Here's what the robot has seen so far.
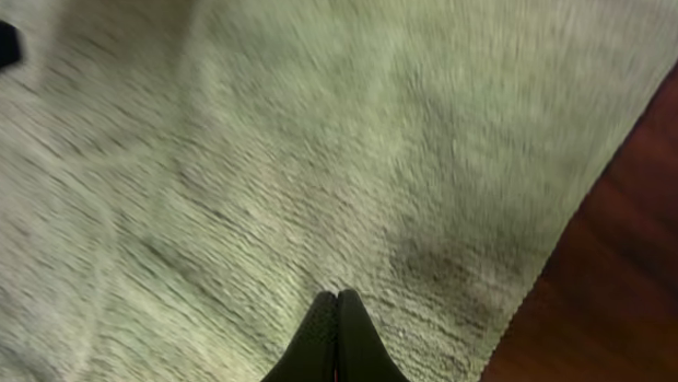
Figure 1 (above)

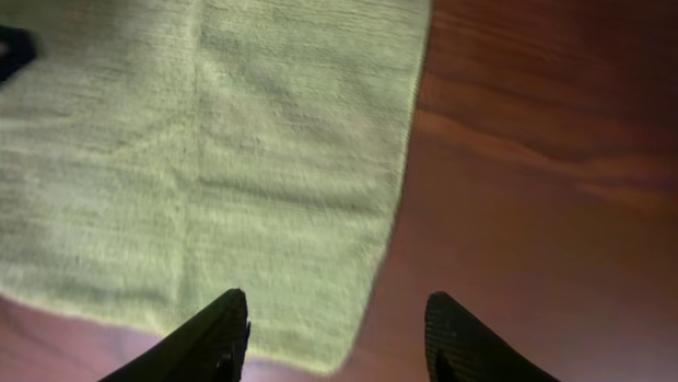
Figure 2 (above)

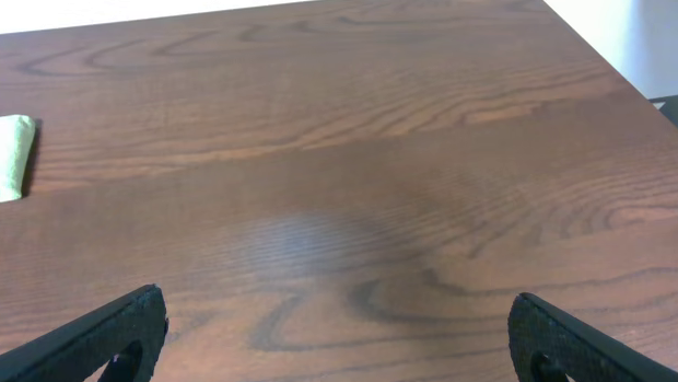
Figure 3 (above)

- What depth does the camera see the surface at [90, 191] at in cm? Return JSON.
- {"answer_cm": 40.3}
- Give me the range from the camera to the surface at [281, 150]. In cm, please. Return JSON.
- {"answer_cm": 44.1}
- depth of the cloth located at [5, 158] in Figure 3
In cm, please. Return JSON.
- {"answer_cm": 39.6}
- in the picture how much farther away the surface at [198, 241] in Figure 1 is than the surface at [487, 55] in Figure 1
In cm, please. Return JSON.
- {"answer_cm": 3.9}
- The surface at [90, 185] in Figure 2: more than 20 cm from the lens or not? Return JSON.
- {"answer": true}
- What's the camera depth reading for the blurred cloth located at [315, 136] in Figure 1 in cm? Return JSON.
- {"answer_cm": 14.0}
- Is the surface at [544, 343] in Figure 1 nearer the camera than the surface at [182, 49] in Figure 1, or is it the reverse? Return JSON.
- {"answer": "surface at [544, 343] in Figure 1"}
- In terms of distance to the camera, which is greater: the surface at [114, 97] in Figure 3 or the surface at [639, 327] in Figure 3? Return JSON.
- {"answer": "surface at [114, 97] in Figure 3"}
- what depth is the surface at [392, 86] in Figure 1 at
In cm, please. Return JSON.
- {"answer_cm": 13.0}
